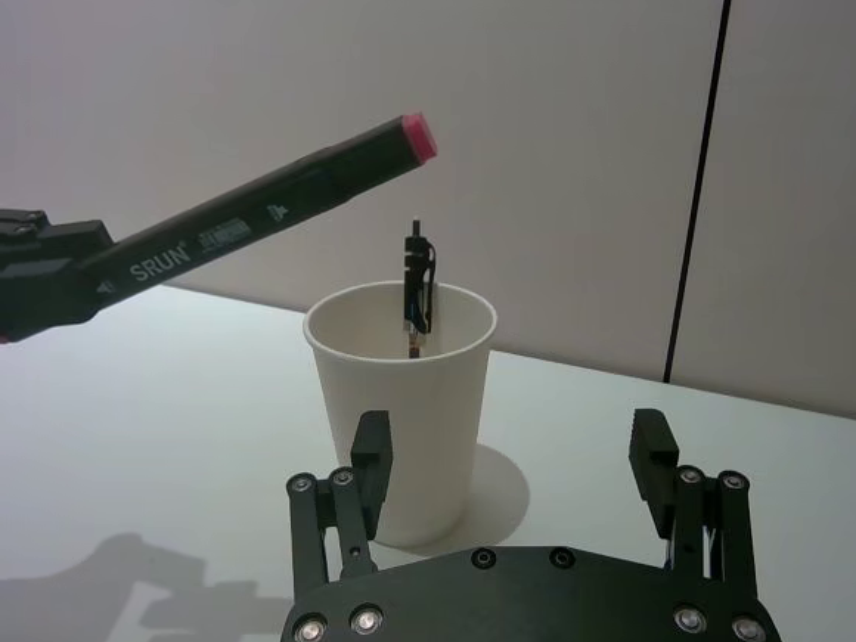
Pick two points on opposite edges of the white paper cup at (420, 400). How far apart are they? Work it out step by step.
Actual size ≈ 12.7 cm
Endpoints: (389, 282), (453, 524)
Size in the image = √((453 - 389)² + (524 - 282)²) = 250 px
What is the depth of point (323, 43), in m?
0.43
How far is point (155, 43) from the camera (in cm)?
48.8
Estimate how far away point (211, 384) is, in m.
0.42
